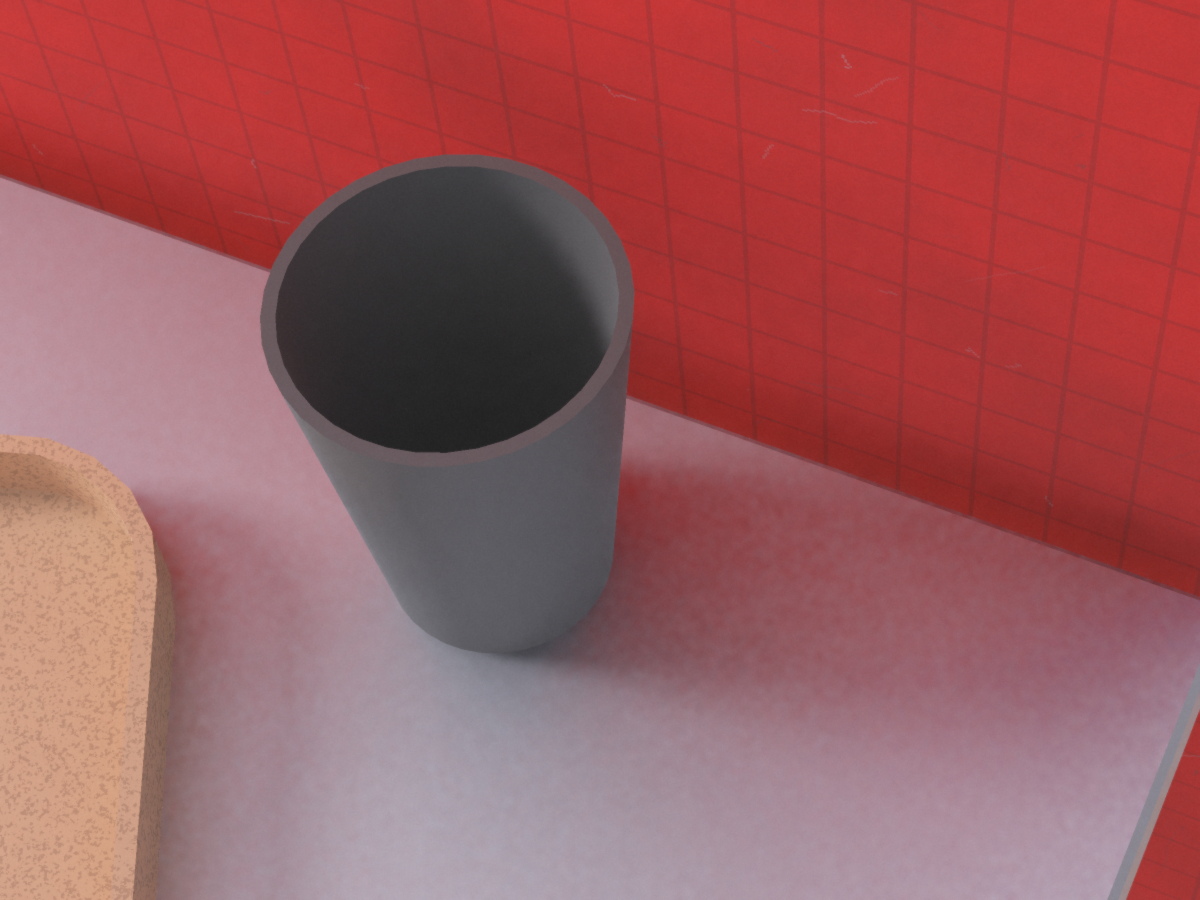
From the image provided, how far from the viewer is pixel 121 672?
60.5cm

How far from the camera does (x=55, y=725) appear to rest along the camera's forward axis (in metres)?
0.60

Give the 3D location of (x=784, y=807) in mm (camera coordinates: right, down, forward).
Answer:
(39, 75, 581)

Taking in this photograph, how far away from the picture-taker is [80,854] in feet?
1.92

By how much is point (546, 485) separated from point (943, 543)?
0.377 feet

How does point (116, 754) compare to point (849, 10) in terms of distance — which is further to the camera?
point (116, 754)

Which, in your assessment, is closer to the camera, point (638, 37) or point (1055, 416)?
point (638, 37)

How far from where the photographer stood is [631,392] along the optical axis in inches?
26.36

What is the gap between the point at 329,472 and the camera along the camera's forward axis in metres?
0.55

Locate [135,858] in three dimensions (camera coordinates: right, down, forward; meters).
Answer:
(-0.095, 0.083, 0.564)

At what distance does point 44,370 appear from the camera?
2.139 ft

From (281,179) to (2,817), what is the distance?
0.17 meters

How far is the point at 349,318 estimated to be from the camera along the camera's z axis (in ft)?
1.87

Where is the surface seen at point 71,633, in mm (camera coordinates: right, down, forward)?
(-117, 41, 611)

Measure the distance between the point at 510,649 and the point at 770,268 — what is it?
10.0 cm

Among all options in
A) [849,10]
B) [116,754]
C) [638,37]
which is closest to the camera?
[849,10]

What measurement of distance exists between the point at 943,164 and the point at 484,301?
0.10 m

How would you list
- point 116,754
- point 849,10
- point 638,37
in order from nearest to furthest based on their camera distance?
point 849,10 → point 638,37 → point 116,754

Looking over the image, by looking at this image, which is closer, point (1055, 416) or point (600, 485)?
point (600, 485)

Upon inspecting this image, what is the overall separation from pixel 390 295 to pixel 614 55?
2.70 inches

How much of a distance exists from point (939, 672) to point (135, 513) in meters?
0.18

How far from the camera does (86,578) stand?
0.62m

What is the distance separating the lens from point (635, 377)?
0.66 metres
